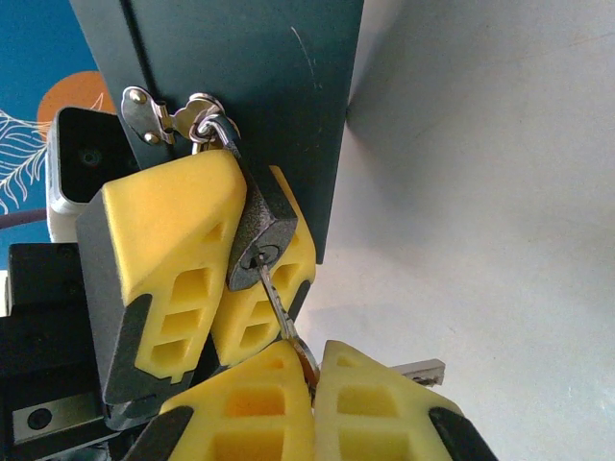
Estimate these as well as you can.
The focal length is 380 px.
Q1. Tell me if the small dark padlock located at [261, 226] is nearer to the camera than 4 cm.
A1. No

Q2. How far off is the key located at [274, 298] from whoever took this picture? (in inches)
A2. The camera is 3.9 in from the key located at [274, 298].

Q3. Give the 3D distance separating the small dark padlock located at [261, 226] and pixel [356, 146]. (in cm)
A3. I'd say 15.6 cm.

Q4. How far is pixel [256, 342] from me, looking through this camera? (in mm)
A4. 127 mm from the camera.

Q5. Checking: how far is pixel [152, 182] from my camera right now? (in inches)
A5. Roughly 3.6 in from the viewpoint.

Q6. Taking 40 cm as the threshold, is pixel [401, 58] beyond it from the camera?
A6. No

